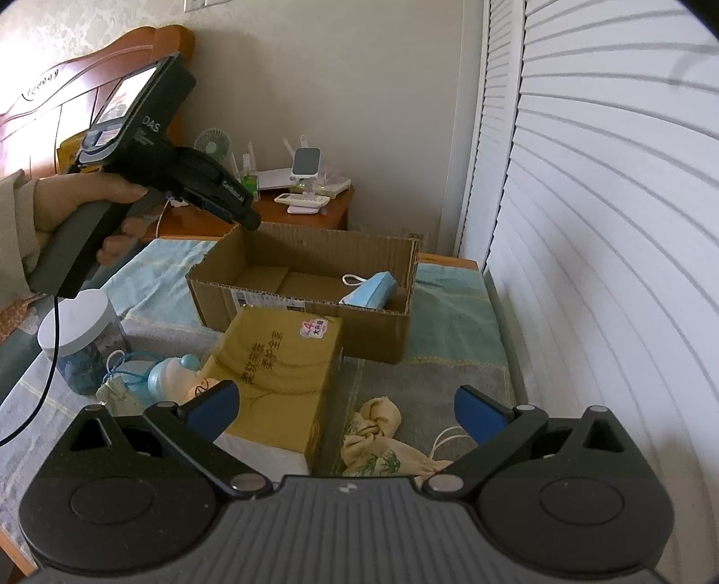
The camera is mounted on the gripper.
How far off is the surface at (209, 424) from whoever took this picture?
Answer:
10.2 cm
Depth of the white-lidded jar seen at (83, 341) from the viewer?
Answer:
24.3 cm
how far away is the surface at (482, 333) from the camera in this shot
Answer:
35.1 cm
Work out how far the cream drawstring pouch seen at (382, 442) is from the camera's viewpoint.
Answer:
21.6 cm
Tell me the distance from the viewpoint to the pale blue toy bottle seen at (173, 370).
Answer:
23.3 cm
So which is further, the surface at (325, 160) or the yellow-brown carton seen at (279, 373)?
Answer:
the surface at (325, 160)
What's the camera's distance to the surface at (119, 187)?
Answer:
18.7 cm
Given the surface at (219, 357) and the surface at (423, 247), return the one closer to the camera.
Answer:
the surface at (219, 357)
